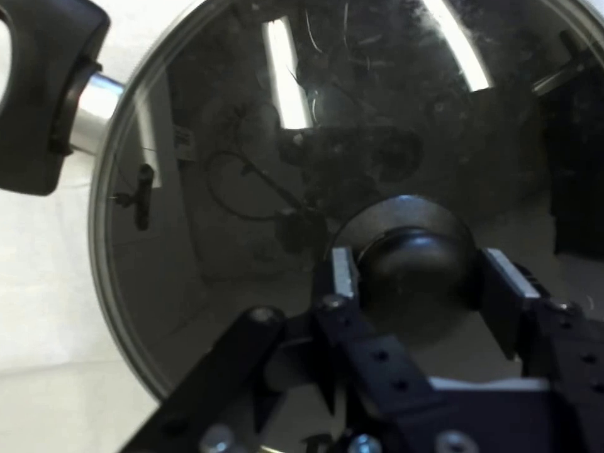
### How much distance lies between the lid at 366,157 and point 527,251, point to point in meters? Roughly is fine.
~0.09 m

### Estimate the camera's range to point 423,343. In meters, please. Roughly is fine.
Around 0.16 m.

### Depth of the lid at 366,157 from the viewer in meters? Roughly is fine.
Its depth is about 0.20 m.

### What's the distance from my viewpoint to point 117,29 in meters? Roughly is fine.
About 0.27 m.

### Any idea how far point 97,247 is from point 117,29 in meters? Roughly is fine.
Looks like 0.14 m.

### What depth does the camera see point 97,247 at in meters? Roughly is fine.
I'd estimate 0.21 m.

